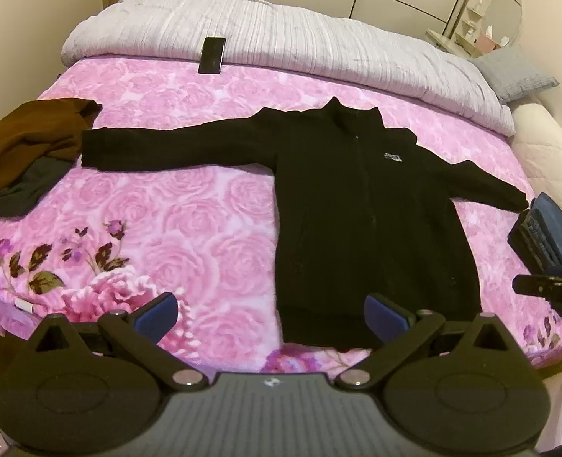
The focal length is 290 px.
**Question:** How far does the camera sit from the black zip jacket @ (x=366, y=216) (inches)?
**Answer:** 23.3 in.

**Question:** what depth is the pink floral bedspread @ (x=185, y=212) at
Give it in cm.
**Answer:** 53.0 cm.

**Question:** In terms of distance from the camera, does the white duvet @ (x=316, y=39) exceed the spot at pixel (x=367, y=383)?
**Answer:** Yes.

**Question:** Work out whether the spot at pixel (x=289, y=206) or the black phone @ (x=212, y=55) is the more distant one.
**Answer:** The black phone @ (x=212, y=55).

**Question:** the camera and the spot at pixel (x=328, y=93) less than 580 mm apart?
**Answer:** No.

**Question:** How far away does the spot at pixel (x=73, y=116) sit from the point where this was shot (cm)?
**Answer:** 53.4 cm.

